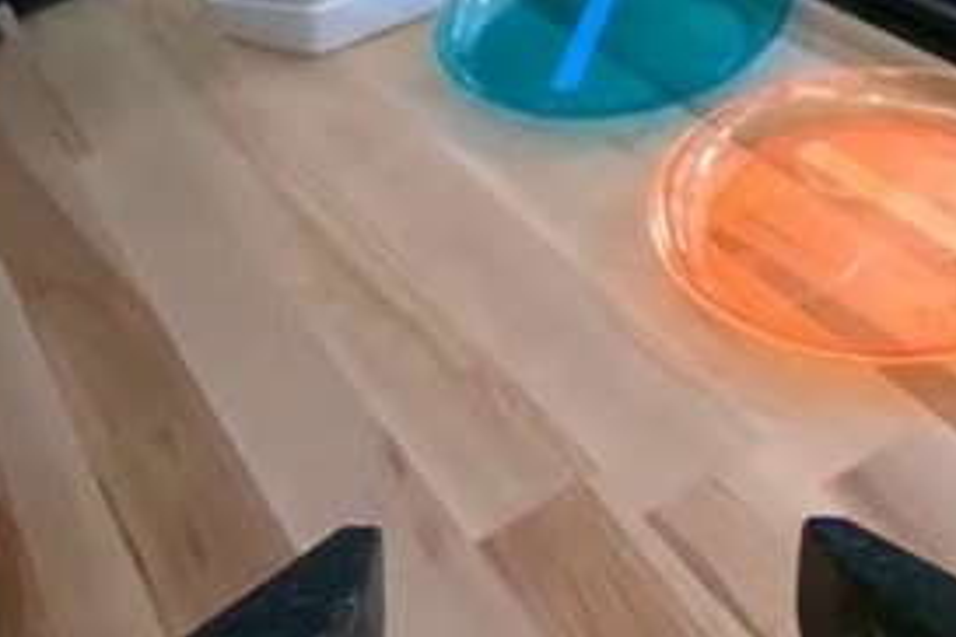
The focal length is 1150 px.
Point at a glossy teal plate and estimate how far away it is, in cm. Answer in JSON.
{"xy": [618, 19], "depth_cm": 52.2}
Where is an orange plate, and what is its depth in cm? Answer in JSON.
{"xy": [898, 215], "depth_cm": 40.0}
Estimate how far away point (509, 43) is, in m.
0.52
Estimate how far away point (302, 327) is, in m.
0.41
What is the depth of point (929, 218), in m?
0.40
